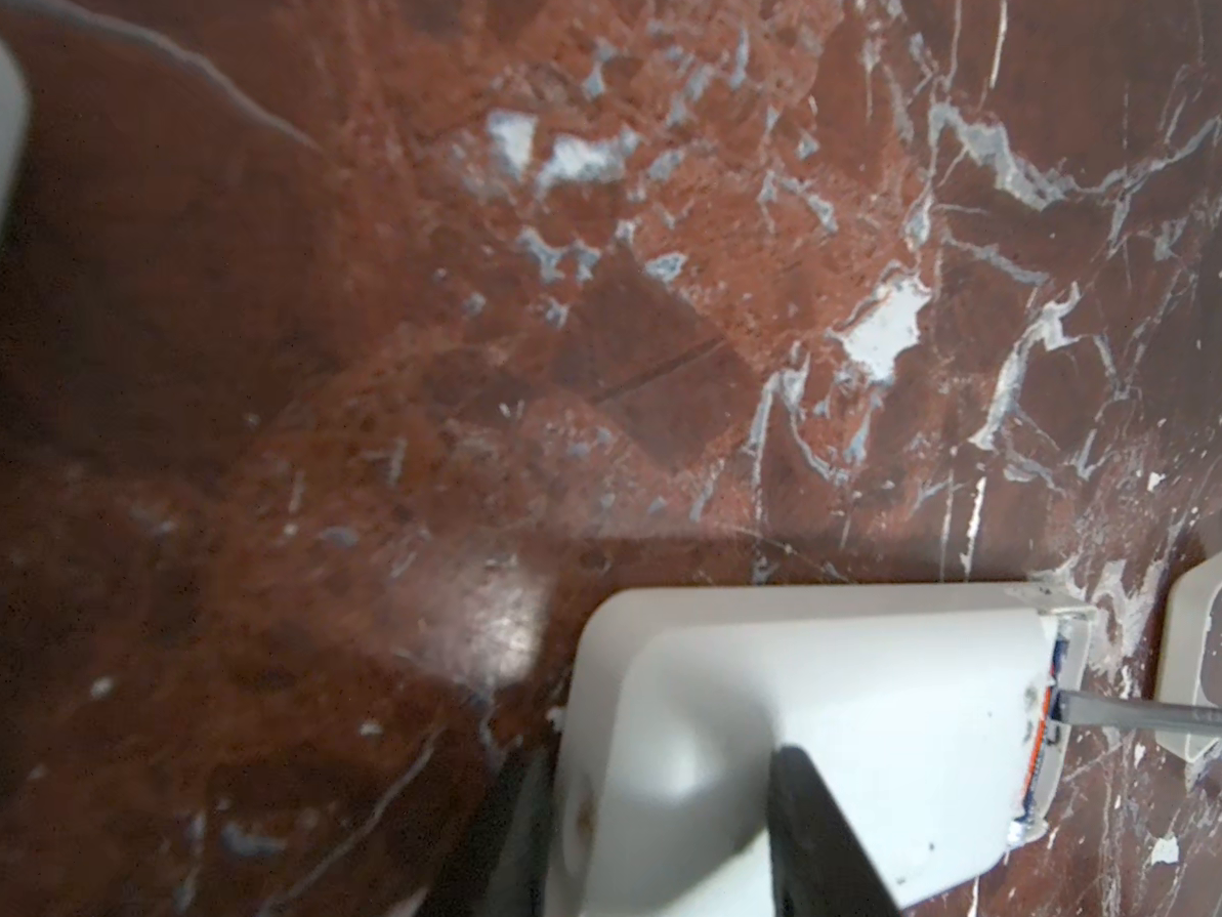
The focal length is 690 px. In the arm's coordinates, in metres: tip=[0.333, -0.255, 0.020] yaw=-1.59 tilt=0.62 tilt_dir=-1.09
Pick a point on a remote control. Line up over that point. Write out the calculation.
Remote control: at (830, 699)
Going straight down, the gripper lands at: (653, 795)
Gap right in the image ~ 0.028 m
Gap up in the image ~ 0.007 m
Image right, in the arm's axes = (cos(yaw), sin(yaw)) = (cos(-1.59), sin(-1.59)) = (-0.019, -1.000)
Image up, in the arm's axes = (-sin(yaw), cos(yaw)) = (1.000, -0.019)
Move = gap right * image right + gap up * image up = 0.028 * (-0.019, -1.000) + 0.007 * (1.000, -0.019) = (0.006, -0.028) m
Target = tip + move = (0.333, -0.255) + (0.006, -0.028) = (0.339, -0.283) m
Length of the move = sqrt(0.006**2 + (-0.028)**2) = 0.029 m
Already lined up (within 0.02 m)? 0.029 >= 0.02, so no
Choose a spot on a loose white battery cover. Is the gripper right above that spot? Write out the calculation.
Loose white battery cover: at (1184, 641)
Going straight down, the gripper lands at: (653, 795)
Gap right in the image ~ 0.182 m
Gap up in the image ~ -0.034 m, after correcting for the viewing angle (in raw pixels, the point is above the landing spot)
Image right, in the arm's axes = (cos(yaw), sin(yaw)) = (cos(-1.59), sin(-1.59)) = (-0.019, -1.000)
Image up, in the arm's axes = (-sin(yaw), cos(yaw)) = (1.000, -0.019)
Move = gap right * image right + gap up * image up = 0.182 * (-0.019, -1.000) + (-0.034) * (1.000, -0.019) = (-0.037, -0.181) m
Target = tip + move = (0.333, -0.255) + (-0.037, -0.181) = (0.296, -0.436) m
Length of the move = sqrt((-0.037)**2 + (-0.181)**2) = 0.185 m
Lined up (within 0.02 m)? 0.185 >= 0.02, so no
